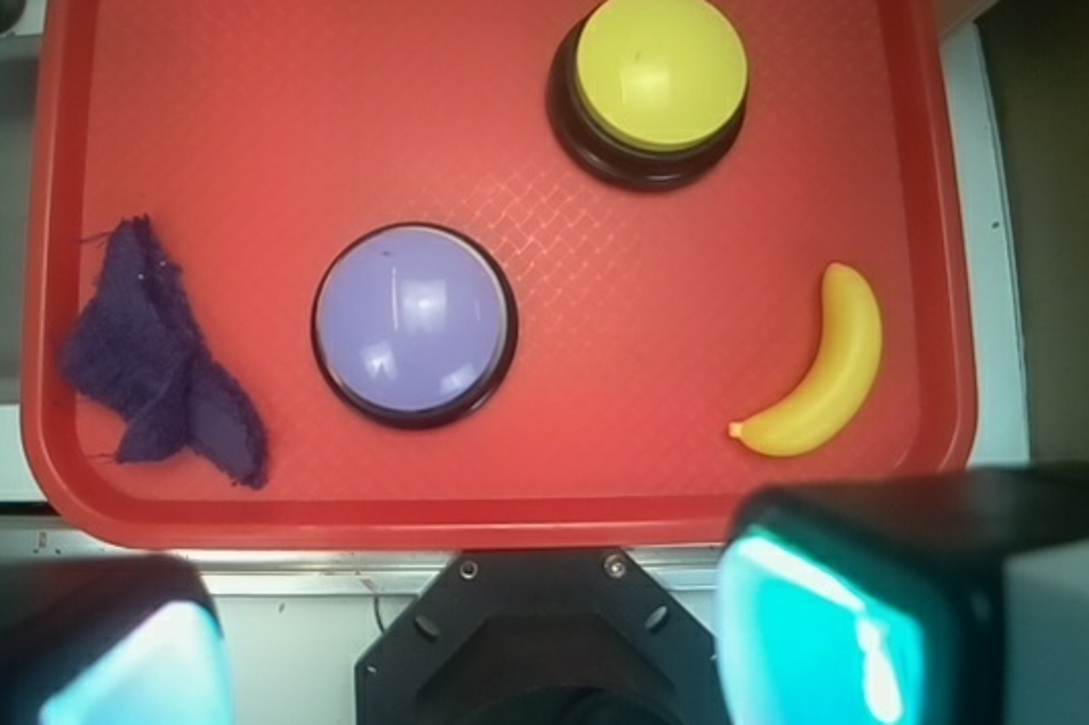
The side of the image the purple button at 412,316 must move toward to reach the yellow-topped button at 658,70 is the right.
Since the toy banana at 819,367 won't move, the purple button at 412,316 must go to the right in the image to meet it.
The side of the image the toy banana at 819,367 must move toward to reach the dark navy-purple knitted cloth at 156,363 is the left.
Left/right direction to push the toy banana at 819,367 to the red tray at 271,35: left.
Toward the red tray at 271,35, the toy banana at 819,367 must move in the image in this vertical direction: up.
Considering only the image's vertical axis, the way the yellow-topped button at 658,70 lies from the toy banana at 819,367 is up.
